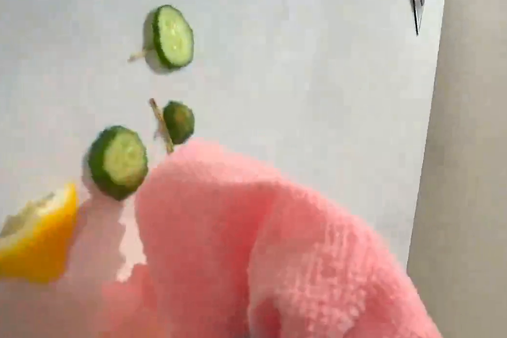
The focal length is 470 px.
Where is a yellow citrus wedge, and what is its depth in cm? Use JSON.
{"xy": [30, 246], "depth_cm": 14.6}
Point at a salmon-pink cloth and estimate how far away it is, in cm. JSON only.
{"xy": [250, 256], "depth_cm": 11.8}
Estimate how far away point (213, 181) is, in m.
0.124
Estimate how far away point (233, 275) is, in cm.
11.8
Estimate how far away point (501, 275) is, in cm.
99.4
